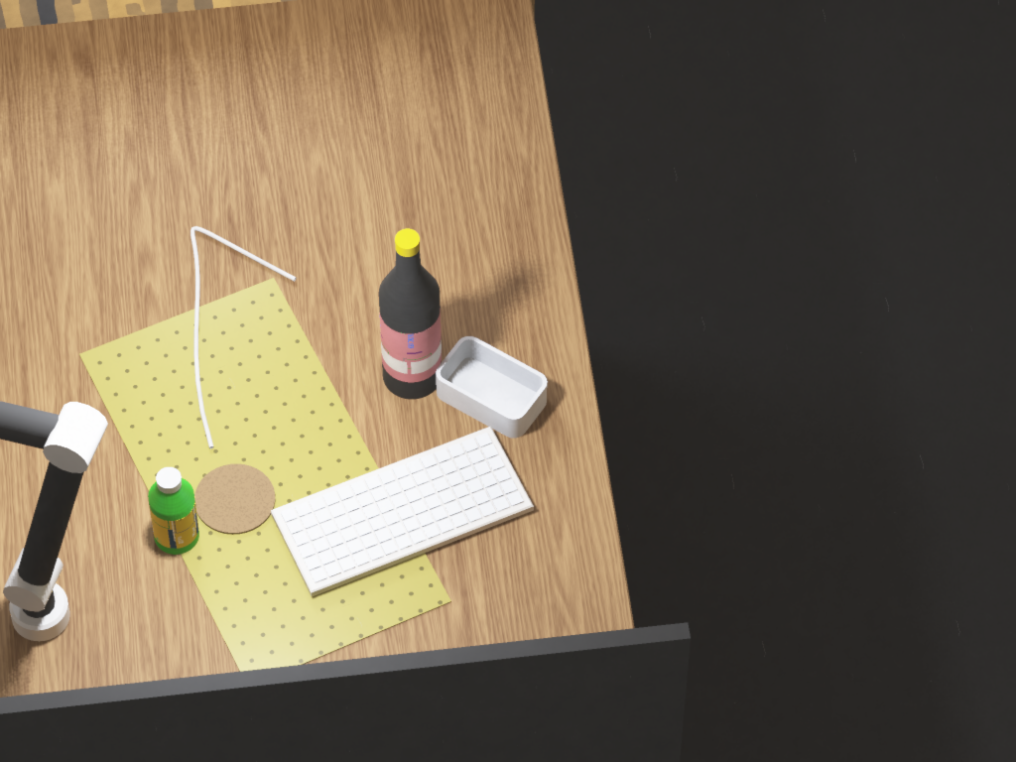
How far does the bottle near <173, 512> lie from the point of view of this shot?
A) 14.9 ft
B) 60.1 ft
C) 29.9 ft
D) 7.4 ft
A
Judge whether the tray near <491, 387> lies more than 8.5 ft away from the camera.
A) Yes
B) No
A
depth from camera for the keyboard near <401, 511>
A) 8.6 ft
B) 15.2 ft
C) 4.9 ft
B
